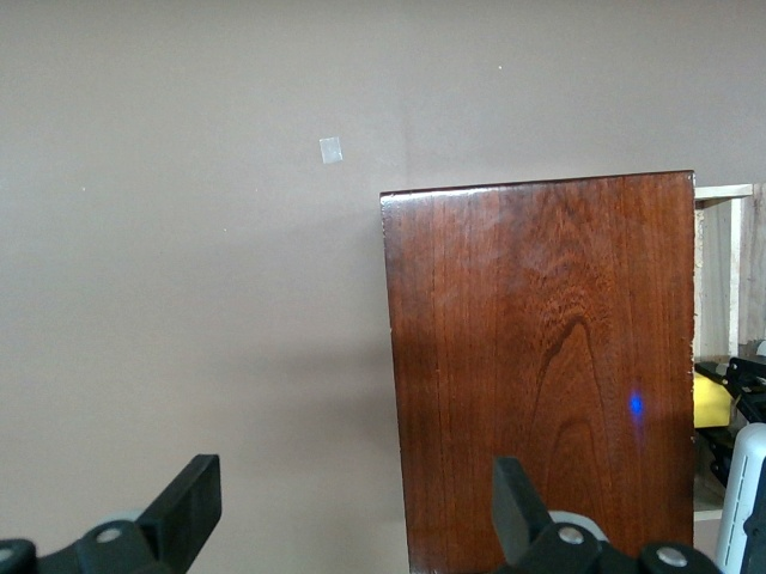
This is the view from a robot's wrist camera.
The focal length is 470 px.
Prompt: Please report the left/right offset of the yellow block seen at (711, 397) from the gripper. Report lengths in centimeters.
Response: Right: 31.7 centimeters

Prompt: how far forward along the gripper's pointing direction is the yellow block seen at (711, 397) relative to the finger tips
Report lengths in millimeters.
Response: 267 millimeters

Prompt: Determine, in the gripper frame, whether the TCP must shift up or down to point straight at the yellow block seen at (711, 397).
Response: Down

